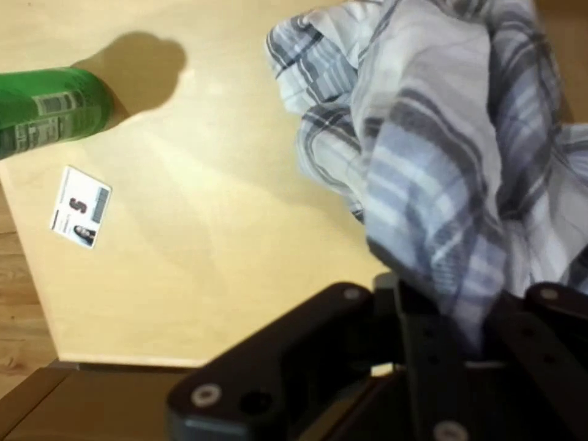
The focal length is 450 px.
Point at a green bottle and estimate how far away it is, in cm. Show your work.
Location: (27, 119)
Edges: (25, 72), (32, 149)
Apparent size = √((32 - 25)² + (149 - 72)²) = 77 px
Real size ≈ 6.5 cm
Distance from the camera = focal length · real size / apparent size = 450 · 6.5 / 77 = 38.0 cm
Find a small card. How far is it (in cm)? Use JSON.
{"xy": [81, 207], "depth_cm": 50.1}
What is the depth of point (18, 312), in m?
1.180
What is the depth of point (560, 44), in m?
0.385
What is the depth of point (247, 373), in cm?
9.1
